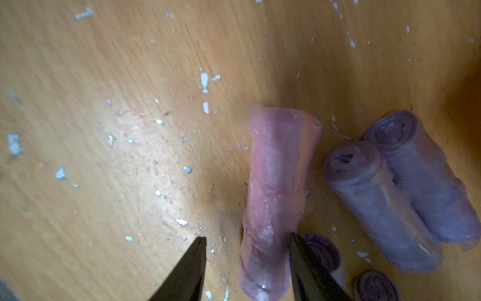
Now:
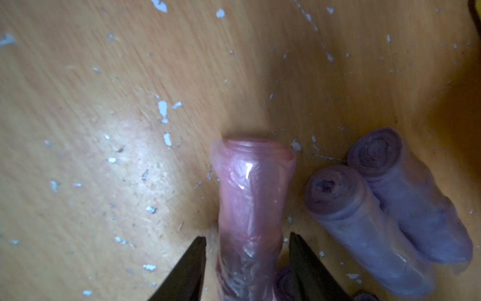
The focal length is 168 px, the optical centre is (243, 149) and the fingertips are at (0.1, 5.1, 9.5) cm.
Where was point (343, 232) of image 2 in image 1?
[358, 198]
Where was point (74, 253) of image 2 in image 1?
[121, 202]
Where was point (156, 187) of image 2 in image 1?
[193, 150]
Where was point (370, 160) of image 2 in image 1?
[386, 138]
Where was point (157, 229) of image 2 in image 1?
[191, 188]
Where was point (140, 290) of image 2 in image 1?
[172, 242]
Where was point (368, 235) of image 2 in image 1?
[381, 203]
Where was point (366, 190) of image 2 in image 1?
[382, 162]
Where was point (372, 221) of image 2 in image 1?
[385, 191]
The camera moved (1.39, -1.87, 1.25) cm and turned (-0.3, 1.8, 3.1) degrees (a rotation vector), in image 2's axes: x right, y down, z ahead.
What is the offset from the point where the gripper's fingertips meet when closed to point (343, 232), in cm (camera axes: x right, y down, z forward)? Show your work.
In image 1: (358, 198)
Lens distortion: small
Without the rotation = (358, 198) rotated by (0.3, -1.8, -3.1) degrees = (353, 190)
Shift in y = 190 − 232 = -42 px
Pixels from centre = 190 − 149 = 41 px
Depth = (focal length × move down − pixels from centre × move ahead) ÷ shift = (168 × (-1.87) − 41 × 1.25) ÷ (-42) = (-314.16 − 51.25) ÷ (-42) = -365.41 ÷ (-42) = 8.7 cm
Right of the camera ≈ 5.1 cm
Down from the camera ≈ 4.0 cm
Offset = (right, down, depth) − fingertips = (5.1, 4.0, 8.7) − (0.1, 5.1, 9.5) = (5.0, -1.1, -0.8) cm
Between the fingers? no
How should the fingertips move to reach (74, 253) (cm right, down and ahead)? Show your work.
In image 1: (121, 202)
Lens distortion: small
Without the rotation = (121, 202) rotated by (0.3, -1.8, -3.1) degrees = (116, 209)
Shift in y = 209 − 253 = -44 px
Pixels from centre = 209 − 149 = 60 px
Depth = (focal length × move down − pixels from centre × move ahead) ÷ shift = (168 × (-1.87) − 60 × 1.25) ÷ (-44) = (-314.16 − 75) ÷ (-44) = -389.16 ÷ (-44) = 8.8 cm
Right of the camera ≈ -8.9 cm
Down from the camera ≈ 5.1 cm
Offset = (right, down, depth) − fingertips = (-8.9, 5.1, 8.8) − (0.1, 5.1, 9.5) = (-9.0, 0.0, -0.7) cm
Between the fingers? no
